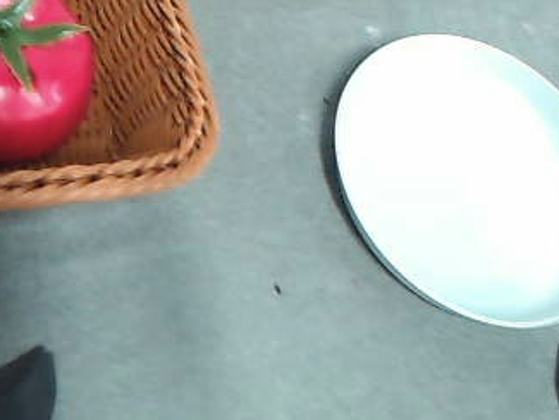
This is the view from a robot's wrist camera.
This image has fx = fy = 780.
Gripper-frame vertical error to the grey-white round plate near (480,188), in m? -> down 0.099
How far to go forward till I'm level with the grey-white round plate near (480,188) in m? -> 0.329
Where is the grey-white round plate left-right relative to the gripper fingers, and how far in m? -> right 0.101
